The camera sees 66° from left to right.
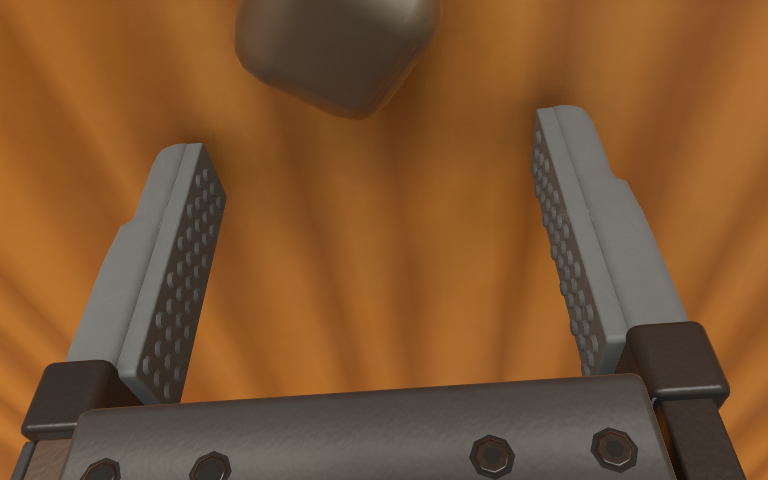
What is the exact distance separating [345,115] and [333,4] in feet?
0.07

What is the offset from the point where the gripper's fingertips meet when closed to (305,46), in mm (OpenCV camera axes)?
(-9, -12, -36)

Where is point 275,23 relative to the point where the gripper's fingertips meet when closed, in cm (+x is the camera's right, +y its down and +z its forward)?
(-1.4, -1.4, -3.9)

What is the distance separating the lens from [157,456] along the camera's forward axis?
0.07 meters

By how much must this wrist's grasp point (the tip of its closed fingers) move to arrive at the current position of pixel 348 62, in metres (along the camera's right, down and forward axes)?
(-0.003, -0.010, -0.034)

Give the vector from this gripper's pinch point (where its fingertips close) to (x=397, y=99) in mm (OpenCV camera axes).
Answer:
(6, -11, -3)

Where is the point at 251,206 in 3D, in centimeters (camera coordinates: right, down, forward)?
(-3.4, -0.8, 15.0)

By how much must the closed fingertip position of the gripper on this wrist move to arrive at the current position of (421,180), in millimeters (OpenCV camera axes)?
(12, 4, 15)

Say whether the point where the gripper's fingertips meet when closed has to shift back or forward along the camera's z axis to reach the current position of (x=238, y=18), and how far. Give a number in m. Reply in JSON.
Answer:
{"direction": "back", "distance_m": 0.034}

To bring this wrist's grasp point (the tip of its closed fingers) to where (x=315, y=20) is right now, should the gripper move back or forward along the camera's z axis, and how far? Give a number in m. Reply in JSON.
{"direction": "back", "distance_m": 0.040}

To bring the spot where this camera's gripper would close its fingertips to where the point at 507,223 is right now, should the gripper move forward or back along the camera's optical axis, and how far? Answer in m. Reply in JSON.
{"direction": "forward", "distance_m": 0.027}

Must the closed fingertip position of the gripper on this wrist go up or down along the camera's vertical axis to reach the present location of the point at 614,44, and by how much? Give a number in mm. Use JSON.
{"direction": "up", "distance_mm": 20}

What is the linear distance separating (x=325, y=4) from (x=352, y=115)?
0.02m

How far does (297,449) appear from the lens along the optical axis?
0.221 ft

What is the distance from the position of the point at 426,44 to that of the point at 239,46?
3.0 cm

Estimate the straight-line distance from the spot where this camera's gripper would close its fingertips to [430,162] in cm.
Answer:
1.8

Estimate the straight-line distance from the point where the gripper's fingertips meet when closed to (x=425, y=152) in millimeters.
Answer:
15

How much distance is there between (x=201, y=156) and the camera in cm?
12.4

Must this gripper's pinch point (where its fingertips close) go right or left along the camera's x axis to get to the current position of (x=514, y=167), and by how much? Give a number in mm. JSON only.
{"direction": "right", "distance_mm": 34}

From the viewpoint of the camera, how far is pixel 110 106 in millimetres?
127
